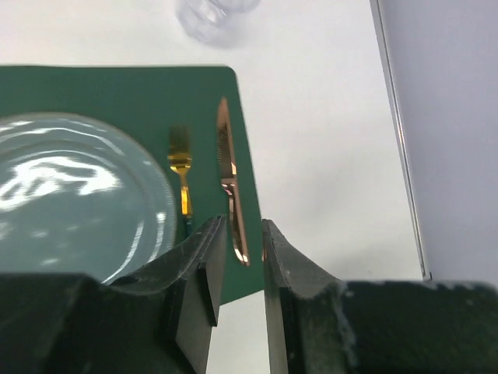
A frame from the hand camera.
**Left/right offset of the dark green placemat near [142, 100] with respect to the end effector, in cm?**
12.4 centimeters to the left.

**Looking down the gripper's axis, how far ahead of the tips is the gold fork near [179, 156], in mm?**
174 millimeters.

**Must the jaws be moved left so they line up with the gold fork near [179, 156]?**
Yes.

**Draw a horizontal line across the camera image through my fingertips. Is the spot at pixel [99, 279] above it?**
No.

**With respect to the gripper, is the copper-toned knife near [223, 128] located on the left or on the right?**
Left.

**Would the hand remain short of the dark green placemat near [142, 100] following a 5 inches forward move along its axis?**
Yes.

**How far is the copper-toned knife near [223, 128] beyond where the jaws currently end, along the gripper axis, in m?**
0.221 meters.

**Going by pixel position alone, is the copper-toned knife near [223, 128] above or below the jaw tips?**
Above.

